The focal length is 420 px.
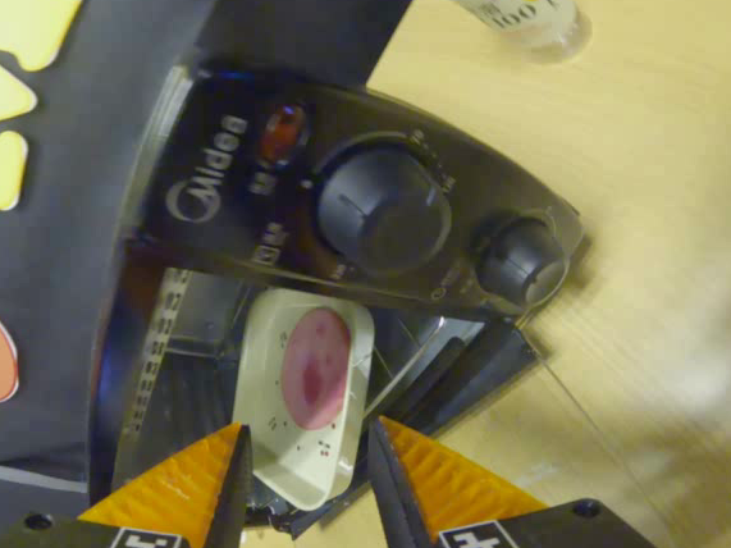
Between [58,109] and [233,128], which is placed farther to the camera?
[58,109]

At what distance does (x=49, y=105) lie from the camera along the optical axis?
1.099 ft

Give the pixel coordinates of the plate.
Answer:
[311, 396]

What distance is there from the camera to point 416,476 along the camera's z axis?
0.10m

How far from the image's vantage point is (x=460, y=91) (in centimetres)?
29.7

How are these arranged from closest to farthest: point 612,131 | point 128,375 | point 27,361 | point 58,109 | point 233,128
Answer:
point 233,128 → point 128,375 → point 612,131 → point 58,109 → point 27,361

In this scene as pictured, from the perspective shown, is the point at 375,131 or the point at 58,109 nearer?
the point at 375,131

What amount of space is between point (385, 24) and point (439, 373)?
47.1cm

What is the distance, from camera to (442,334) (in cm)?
20.5

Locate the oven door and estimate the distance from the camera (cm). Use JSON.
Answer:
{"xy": [469, 379], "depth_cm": 20.2}

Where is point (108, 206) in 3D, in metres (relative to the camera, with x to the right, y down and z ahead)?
(-0.320, -0.097, 0.431)

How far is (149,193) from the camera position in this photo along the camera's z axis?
2.88 inches

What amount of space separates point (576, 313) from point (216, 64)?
7.78 inches

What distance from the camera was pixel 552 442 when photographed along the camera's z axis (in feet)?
0.58

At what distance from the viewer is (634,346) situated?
159 millimetres

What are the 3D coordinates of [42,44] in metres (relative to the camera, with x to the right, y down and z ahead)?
(-0.361, -0.312, 0.288)

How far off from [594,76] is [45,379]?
2.677 feet

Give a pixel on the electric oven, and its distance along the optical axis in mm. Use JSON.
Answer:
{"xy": [360, 219], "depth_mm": 88}

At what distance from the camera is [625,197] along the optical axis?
176 millimetres

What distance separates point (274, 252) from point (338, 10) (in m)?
0.47
